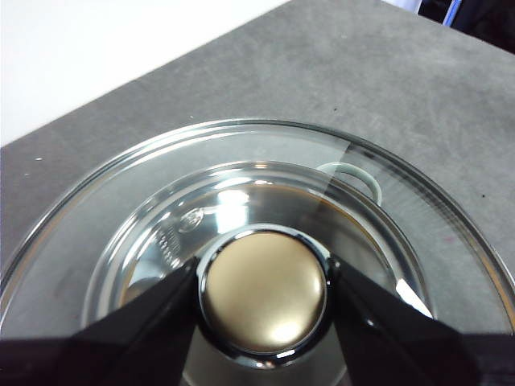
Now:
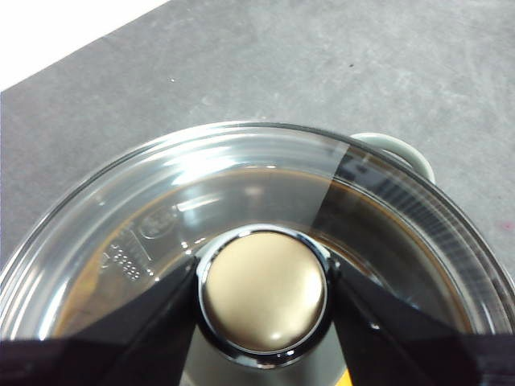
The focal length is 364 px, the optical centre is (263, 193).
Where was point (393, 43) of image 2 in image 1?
[369, 92]
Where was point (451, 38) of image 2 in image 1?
[416, 89]
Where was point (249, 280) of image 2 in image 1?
moved
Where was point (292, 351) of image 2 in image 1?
moved
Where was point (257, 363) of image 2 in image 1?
moved
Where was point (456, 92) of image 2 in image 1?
[418, 133]
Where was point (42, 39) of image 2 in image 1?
[88, 80]
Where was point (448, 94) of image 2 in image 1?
[412, 134]
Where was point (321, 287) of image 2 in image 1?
moved
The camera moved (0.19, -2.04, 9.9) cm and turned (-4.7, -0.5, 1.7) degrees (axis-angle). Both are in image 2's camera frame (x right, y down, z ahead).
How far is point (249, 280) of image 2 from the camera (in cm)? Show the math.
In image 1: it moved, so can't triangulate
Depth by eye ≈ 11.1 cm
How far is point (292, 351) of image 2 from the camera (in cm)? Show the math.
In image 1: it moved, so can't triangulate
Depth by eye ≈ 10.4 cm
